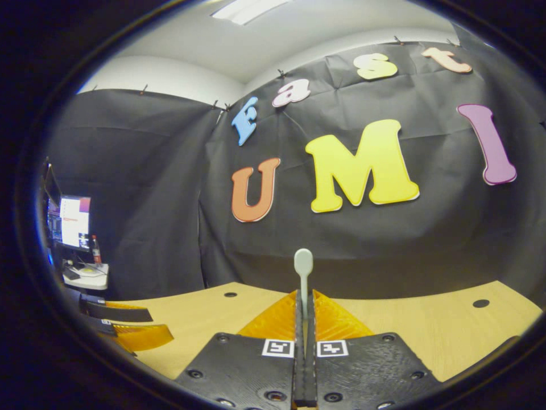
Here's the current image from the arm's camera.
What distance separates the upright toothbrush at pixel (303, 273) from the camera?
130 millimetres
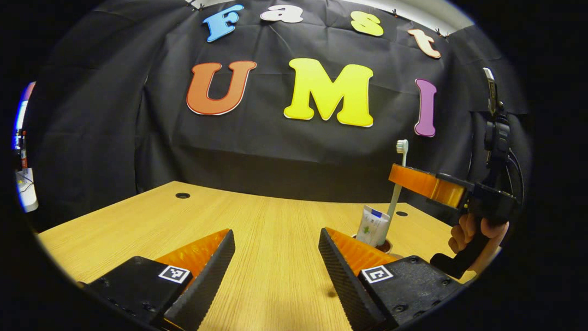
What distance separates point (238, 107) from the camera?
581 millimetres
